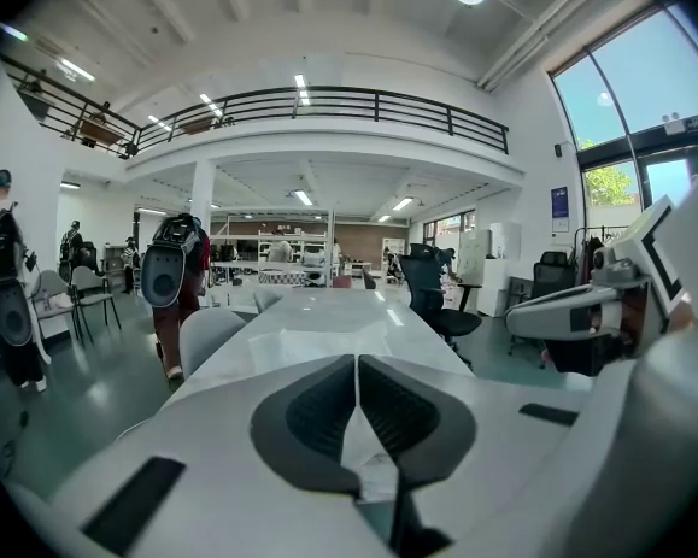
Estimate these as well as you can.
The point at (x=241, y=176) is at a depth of 10.7 ft.
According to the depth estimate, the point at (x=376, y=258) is 16.2 ft from the camera.
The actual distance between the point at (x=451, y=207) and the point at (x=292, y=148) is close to 13.2 ft.
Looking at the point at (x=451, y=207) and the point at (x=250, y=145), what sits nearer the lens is the point at (x=250, y=145).
